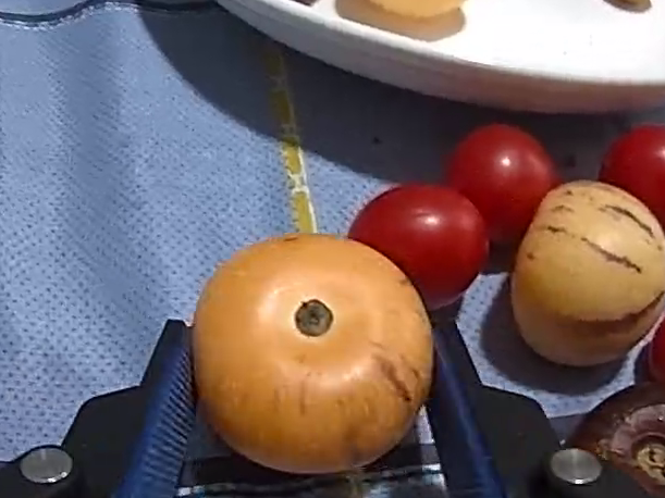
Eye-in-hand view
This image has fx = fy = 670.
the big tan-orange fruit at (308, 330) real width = 1.6in.
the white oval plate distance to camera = 8.6in.
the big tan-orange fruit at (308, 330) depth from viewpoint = 4.2in.
